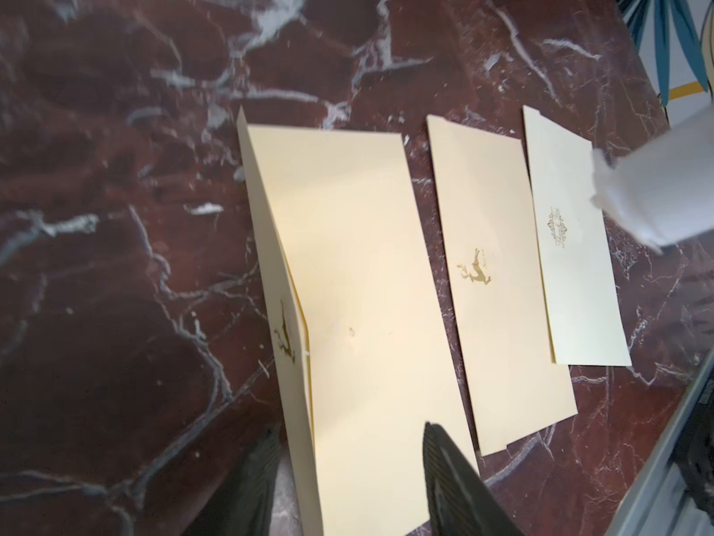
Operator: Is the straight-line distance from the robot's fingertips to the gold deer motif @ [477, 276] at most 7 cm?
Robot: No.
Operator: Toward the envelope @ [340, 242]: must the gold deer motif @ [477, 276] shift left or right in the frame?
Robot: Left.
